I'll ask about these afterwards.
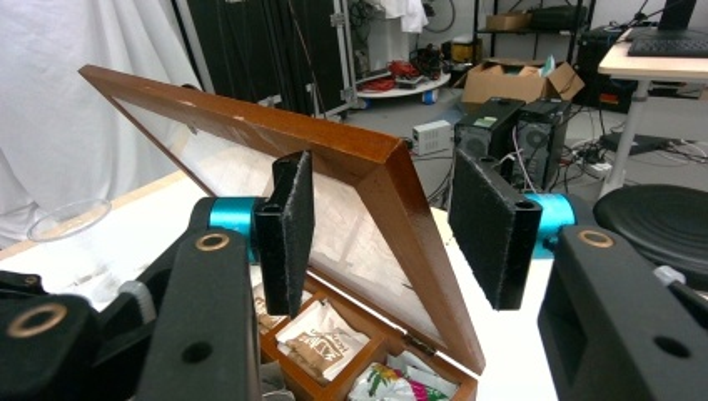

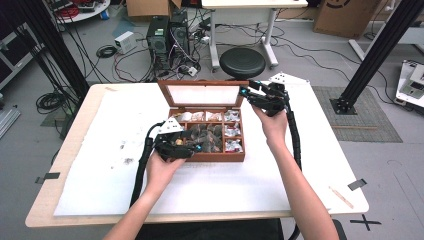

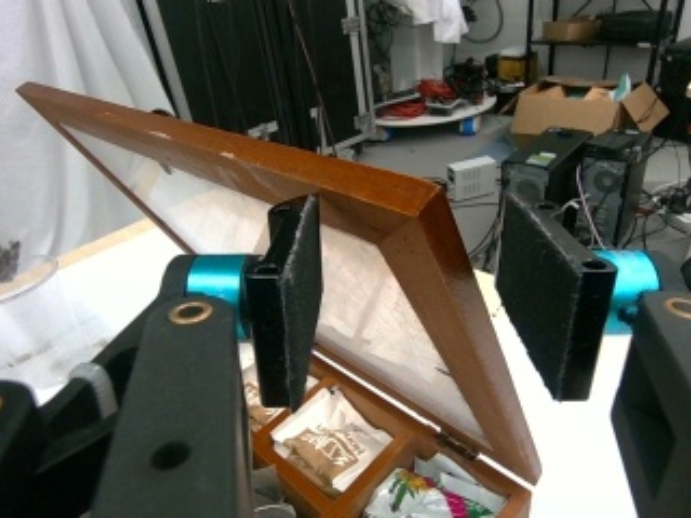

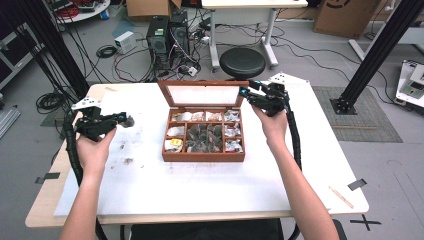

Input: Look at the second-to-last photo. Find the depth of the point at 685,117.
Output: 2.26 m
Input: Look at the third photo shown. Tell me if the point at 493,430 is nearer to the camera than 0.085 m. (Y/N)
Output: N
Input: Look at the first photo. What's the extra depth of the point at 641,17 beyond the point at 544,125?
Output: 0.56 m
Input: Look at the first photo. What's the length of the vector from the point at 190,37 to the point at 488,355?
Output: 1.91 m
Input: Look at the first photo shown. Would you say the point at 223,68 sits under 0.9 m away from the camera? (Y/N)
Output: N
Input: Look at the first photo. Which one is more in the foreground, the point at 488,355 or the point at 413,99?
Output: The point at 488,355
